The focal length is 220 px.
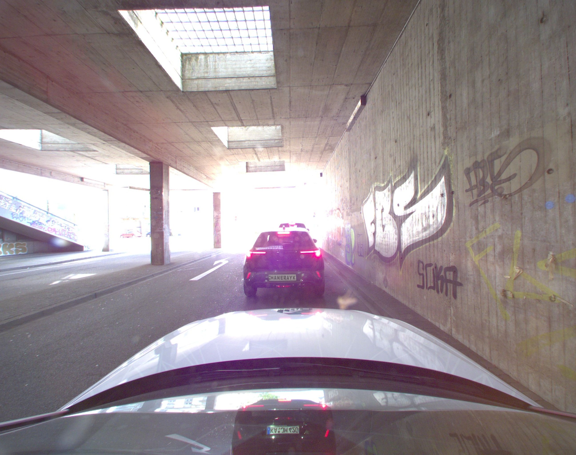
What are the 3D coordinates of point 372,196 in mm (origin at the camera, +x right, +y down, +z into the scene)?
(2018, -726, 5404)

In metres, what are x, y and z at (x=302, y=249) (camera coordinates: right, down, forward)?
(0.21, 0.47, 4.40)

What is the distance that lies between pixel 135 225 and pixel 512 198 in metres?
59.6

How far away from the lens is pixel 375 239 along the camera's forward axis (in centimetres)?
524

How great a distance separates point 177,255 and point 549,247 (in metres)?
13.8

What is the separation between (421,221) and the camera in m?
3.39

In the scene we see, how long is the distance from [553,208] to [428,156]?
1734 millimetres

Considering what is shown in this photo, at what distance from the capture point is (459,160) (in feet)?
8.54

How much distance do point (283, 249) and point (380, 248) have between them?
2.29m

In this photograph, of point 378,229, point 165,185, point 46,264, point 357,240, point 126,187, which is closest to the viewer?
point 378,229

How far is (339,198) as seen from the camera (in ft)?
29.2

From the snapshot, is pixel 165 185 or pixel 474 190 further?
pixel 165 185

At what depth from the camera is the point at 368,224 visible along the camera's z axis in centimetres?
581

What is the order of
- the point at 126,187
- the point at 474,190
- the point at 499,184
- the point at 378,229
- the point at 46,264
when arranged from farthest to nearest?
the point at 126,187 > the point at 46,264 > the point at 378,229 > the point at 474,190 > the point at 499,184

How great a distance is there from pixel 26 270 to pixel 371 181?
13794 mm

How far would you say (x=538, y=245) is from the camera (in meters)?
1.80

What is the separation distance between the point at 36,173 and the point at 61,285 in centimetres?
1042

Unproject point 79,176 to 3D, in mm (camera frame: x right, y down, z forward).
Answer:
(-13052, -3009, 13244)

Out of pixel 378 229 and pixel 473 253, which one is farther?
pixel 378 229

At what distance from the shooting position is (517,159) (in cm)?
196

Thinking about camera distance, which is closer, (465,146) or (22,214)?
(465,146)

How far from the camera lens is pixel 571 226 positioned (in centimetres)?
159

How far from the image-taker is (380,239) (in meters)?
4.99
